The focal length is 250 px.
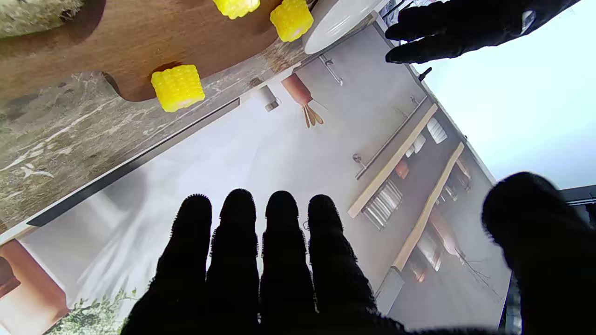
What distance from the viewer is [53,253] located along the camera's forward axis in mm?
446

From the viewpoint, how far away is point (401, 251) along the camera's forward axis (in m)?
0.741

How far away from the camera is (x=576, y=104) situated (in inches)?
35.07

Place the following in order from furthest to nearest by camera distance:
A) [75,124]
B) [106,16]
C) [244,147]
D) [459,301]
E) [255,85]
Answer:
[459,301] > [244,147] > [255,85] > [75,124] > [106,16]

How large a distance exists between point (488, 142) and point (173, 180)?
127.4 centimetres

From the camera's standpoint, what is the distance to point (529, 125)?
1.004 m

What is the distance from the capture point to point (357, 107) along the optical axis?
0.859 meters

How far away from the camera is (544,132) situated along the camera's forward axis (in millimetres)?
989

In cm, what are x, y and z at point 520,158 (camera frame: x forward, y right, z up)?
(108.4, 99.7, 3.4)

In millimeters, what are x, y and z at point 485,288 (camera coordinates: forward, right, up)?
(828, 647, -401)

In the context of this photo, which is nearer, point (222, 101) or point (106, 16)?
point (106, 16)

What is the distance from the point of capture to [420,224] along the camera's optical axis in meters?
0.807

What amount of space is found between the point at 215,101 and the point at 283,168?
261 millimetres

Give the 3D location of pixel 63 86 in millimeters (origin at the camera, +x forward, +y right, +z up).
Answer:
(204, -184, 65)

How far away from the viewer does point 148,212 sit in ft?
1.754

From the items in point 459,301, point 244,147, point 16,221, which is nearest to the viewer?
point 16,221

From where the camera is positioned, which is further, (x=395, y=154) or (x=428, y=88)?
(x=428, y=88)

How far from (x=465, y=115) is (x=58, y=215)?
4.602 ft

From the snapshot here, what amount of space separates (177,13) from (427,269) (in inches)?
34.41

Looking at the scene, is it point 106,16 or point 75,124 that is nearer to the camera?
point 106,16

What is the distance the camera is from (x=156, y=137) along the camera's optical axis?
469mm

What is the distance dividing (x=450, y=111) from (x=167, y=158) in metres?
1.170

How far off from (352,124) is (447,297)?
597mm
